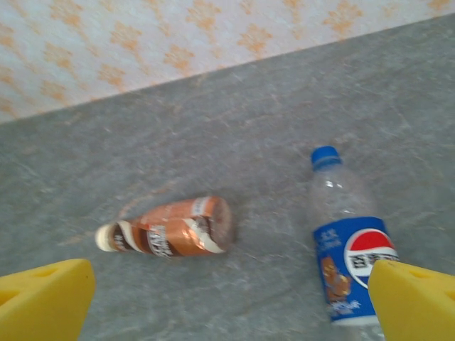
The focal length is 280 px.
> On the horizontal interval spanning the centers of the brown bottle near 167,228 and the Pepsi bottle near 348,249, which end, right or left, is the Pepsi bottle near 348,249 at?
Right
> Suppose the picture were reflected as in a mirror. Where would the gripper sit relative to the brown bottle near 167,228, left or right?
Left
